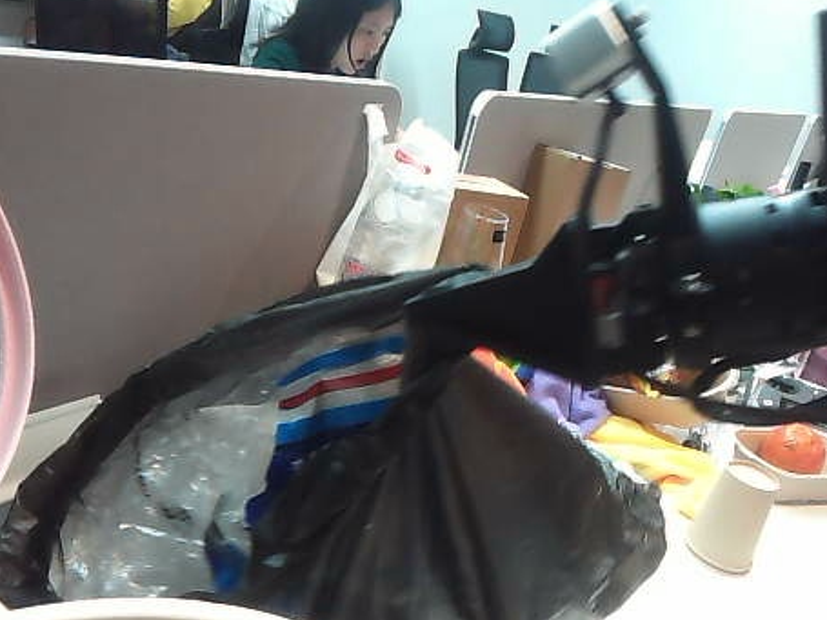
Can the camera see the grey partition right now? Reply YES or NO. YES
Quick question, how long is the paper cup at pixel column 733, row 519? approx. 4.5 inches
